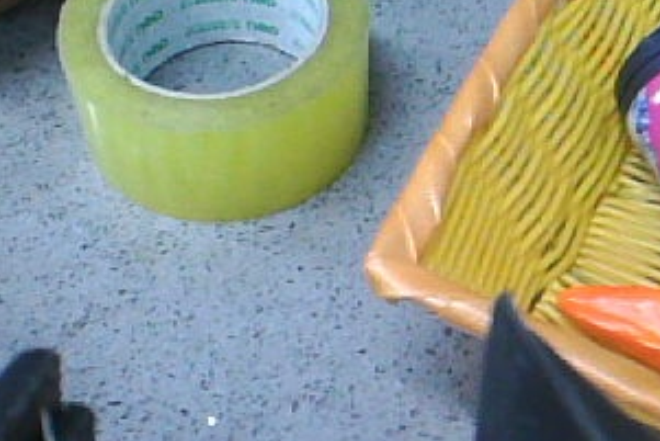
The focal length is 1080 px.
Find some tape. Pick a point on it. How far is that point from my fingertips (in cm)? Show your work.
Where the fingertips would meet: pixel (284, 420), depth ≈ 11.7 cm
Tape: pixel (251, 150), depth ≈ 35.6 cm
Forward = object depth - fingertip depth = 35.6 - 11.7 = 23.9 cm
Right of the fingertips ≈ -0.5 cm
Down from the fingertips ≈ -2.3 cm
Distance = √(forward² + right² + down²) = √(23.9² + (-0.5)² + (-2.3)²) = 24.0 cm
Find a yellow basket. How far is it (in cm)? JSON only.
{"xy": [529, 198], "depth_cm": 33.3}
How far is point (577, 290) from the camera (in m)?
0.323
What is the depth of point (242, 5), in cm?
42.8
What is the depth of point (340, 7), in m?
0.381
